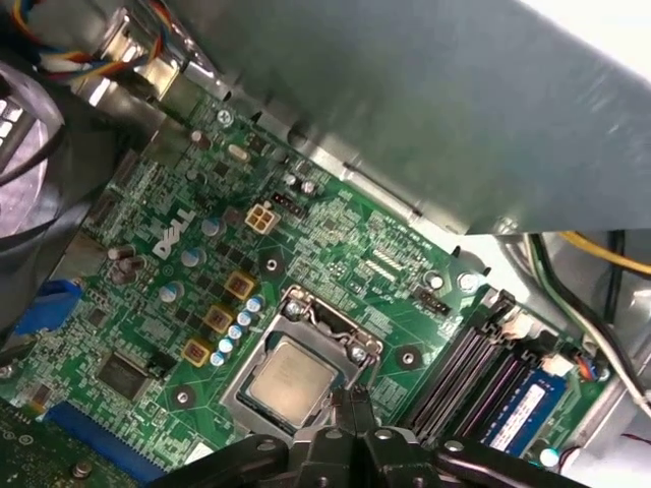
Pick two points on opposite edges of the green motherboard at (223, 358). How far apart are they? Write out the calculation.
Real span: about 16.0 cm
Edge pixels: (155, 464), (340, 180)
Span in the image = sqrt((340 - 155)^2 + (464 - 180)^2) = 339 px
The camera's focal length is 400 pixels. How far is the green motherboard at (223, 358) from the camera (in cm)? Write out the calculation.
Distance = focal length * real span / span in the image = 400 * 16.0 / 339 = 18.9 cm
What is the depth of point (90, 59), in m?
0.14
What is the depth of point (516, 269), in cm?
19.0
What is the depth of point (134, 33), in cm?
15.2
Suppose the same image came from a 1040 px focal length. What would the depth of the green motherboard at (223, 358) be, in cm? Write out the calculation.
Distance = focal length * real span / span in the image = 1040 * 16.0 / 339 = 49.1 cm
